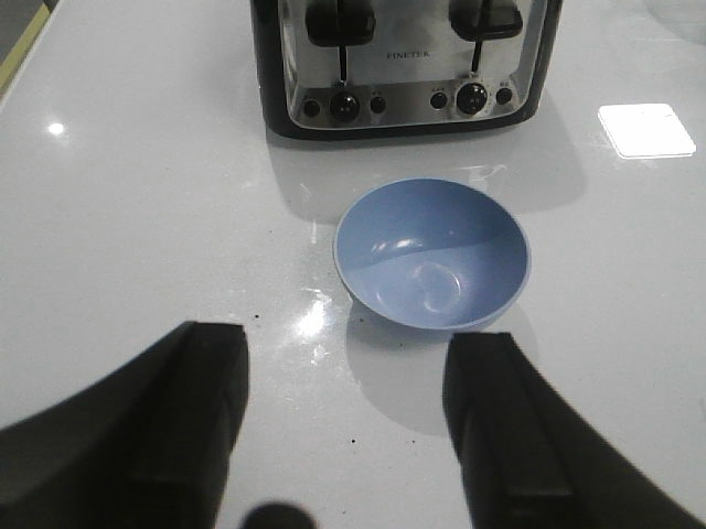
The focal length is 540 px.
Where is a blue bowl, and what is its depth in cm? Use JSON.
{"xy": [430, 252], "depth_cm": 43.0}
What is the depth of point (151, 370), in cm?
9.1
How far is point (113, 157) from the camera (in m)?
0.518
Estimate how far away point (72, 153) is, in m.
0.522
